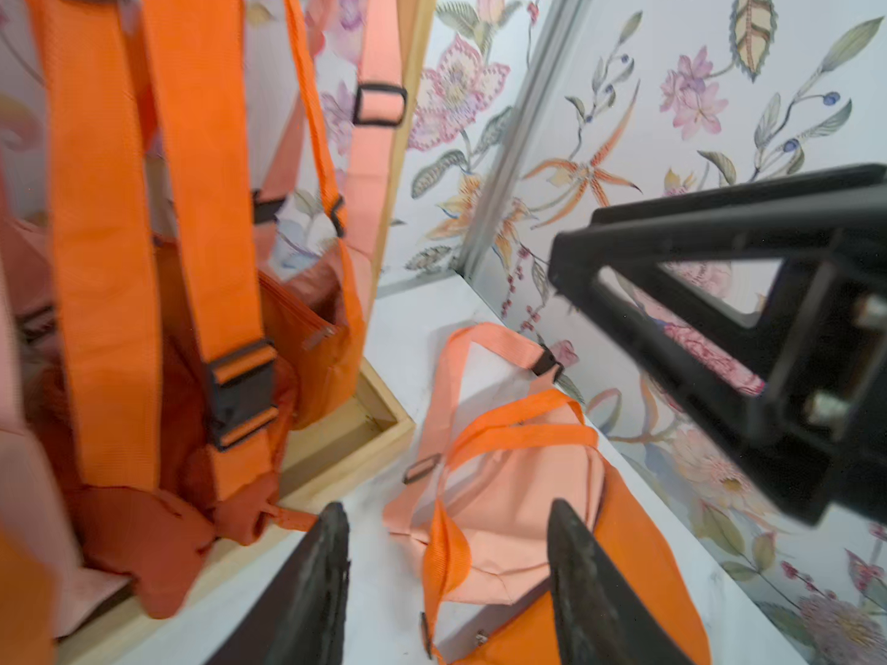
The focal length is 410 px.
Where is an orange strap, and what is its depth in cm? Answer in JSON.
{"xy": [102, 241], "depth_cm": 17.6}
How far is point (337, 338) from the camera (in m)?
0.346
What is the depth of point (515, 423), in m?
0.521
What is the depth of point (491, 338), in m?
0.667
